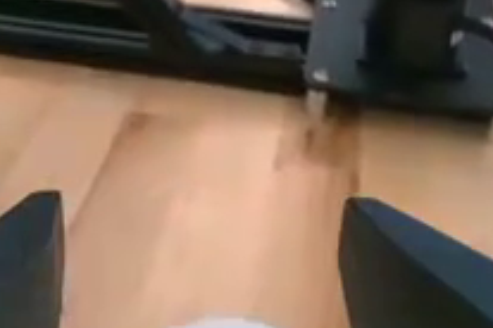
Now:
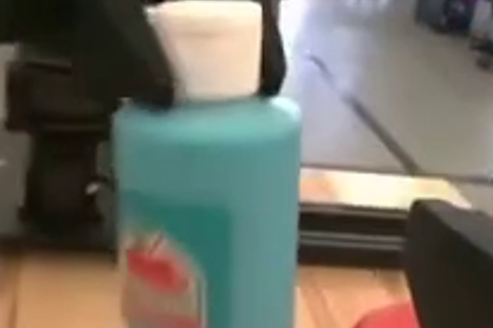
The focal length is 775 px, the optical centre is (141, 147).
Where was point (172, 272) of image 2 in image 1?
out of view
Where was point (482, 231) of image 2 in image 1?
on the gripper
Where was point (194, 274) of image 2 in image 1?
out of view
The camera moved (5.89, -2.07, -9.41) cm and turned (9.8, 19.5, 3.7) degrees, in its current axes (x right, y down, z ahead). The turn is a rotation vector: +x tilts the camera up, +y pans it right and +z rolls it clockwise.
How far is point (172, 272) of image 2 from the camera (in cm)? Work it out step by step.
Same point in image 1: out of view, so can't triangulate
Depth: about 19.5 cm
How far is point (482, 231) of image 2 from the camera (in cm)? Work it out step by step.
Same point in image 1: it moves with the camera, so can't triangulate
Depth: about 9.2 cm
